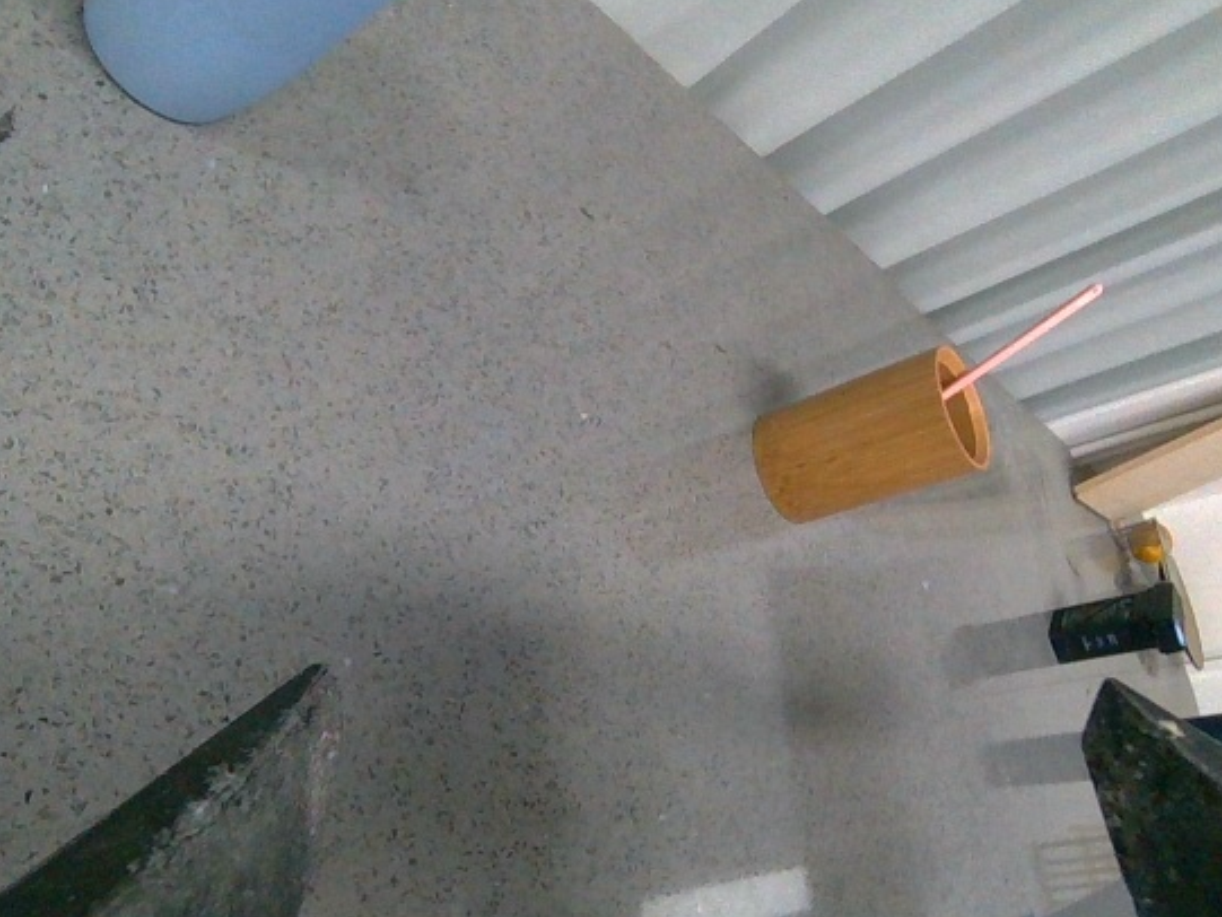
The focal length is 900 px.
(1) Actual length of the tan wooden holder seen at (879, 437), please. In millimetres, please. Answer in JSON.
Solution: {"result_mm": 142}
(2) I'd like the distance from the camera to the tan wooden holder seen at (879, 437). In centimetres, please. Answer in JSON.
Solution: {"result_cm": 53.2}
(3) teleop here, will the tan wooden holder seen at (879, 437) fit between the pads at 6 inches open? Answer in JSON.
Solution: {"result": true}
